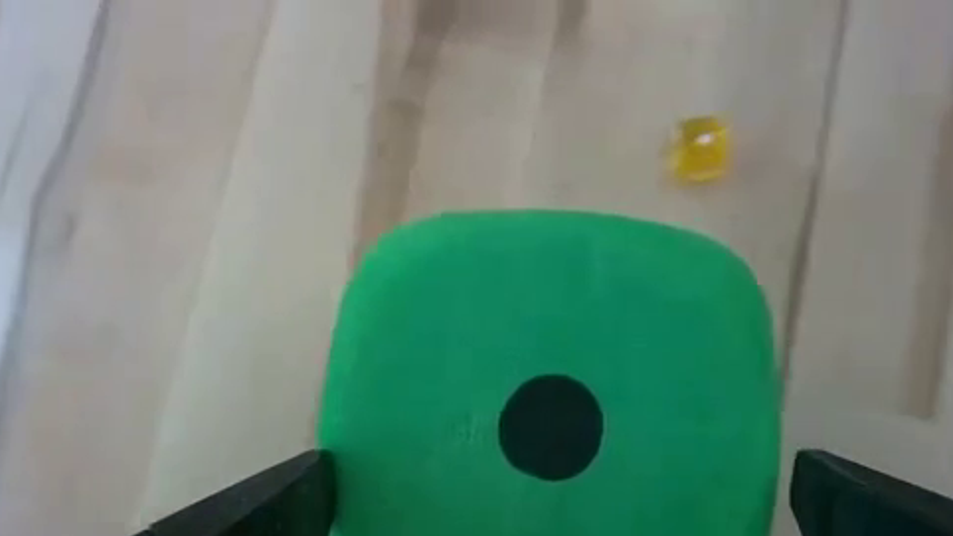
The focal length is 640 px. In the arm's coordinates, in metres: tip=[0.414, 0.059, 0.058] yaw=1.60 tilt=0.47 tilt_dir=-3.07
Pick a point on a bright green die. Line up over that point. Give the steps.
Bright green die: at (544, 436)
Where the gripper would land: (569, 472)
Offset right in the image ~ -0.004 m
Offset up in the image ~ 0.007 m
Image right, in the arm's axes = (cos(yaw), sin(yaw)) = (cos(1.60), sin(1.60)) = (-0.029, 1.000)
Image up, in the arm's axes = (-sin(yaw), cos(yaw)) = (-1.000, -0.029)
Move = offset right * image right + offset up * image up = -0.004 * (-0.029, 1.000) + 0.007 * (-1.000, -0.029) = (-0.007, -0.004) m
Target = tip + move = (0.414, 0.059) + (-0.007, -0.004) = (0.407, 0.055) m
Distance to move = sqrt((-0.007)**2 + (-0.004)**2) = 0.008 m
Already lined up (within 0.02 m)? 0.008 < 0.02, so yes
